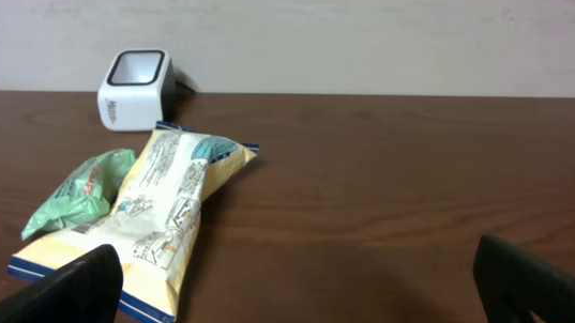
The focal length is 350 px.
required lateral move for the packet at pixel column 187, row 163: left
the packet at pixel column 187, row 163 approach depth from the fingertips (meters): 0.219
